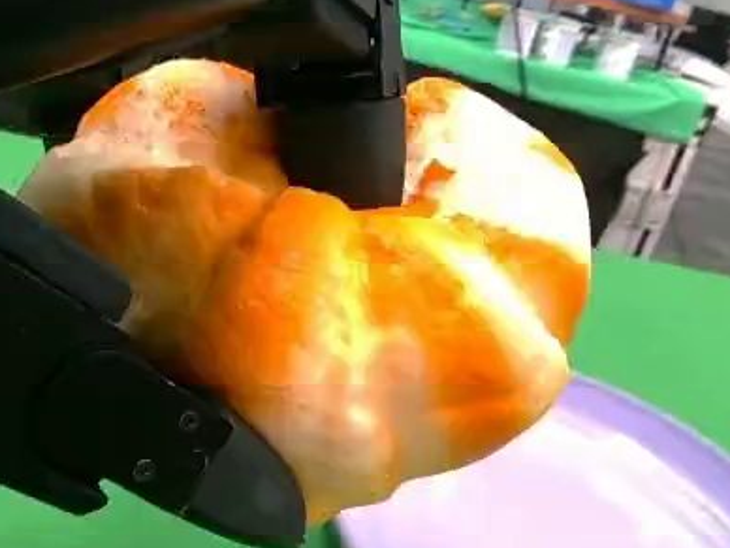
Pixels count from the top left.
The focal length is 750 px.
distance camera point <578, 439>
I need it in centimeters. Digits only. 35.8
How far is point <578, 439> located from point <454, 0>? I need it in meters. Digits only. 1.177
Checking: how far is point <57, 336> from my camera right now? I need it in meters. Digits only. 0.085
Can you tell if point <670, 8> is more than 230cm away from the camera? no
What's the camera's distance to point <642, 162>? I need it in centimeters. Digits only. 109.2
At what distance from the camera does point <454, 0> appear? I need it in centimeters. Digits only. 137.4
